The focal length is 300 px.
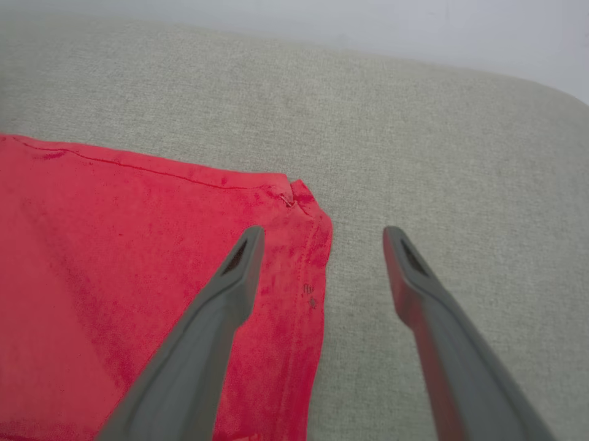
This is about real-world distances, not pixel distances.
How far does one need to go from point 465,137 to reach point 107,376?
1.003 ft

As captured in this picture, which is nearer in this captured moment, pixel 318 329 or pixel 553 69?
pixel 318 329

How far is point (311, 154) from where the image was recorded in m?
0.236

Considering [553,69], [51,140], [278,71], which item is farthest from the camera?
[553,69]

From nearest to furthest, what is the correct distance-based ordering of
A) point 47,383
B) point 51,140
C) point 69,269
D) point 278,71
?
1. point 47,383
2. point 69,269
3. point 51,140
4. point 278,71

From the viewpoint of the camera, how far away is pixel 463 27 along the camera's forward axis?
40.3cm

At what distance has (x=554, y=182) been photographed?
23.2 cm

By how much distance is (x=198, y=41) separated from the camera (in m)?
0.313

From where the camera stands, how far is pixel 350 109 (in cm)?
26.3

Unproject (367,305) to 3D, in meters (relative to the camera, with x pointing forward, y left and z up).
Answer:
(0.185, -0.045, -0.053)

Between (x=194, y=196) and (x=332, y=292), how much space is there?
4.46 inches

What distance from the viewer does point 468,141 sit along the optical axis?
9.77 inches

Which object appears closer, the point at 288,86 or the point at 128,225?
the point at 128,225

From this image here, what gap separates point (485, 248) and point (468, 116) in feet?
0.448

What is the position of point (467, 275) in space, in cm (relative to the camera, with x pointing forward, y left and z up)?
(19.3, -11.6, -3.7)

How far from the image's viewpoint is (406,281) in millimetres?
83

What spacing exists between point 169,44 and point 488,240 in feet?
1.126

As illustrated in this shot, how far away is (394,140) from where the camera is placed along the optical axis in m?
0.246

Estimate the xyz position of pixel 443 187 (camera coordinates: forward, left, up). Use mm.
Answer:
(224, -115, 26)

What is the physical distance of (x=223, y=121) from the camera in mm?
250

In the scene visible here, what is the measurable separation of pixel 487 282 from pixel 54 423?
262 millimetres

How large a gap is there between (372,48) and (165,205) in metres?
0.417

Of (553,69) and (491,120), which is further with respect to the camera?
(553,69)
